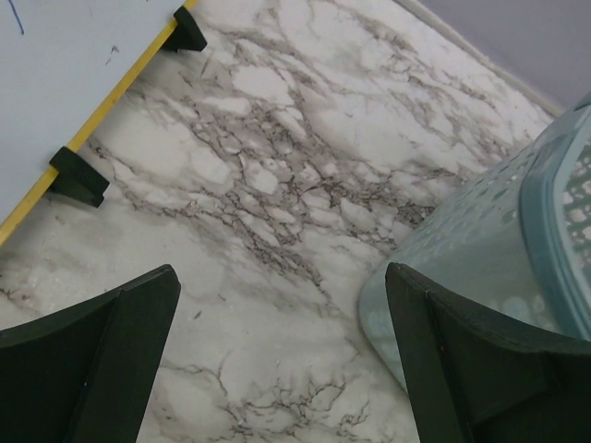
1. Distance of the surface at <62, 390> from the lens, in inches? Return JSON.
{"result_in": 2.9}
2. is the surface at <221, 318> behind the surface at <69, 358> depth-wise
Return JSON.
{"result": true}
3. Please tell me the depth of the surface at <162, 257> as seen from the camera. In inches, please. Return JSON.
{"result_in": 9.4}
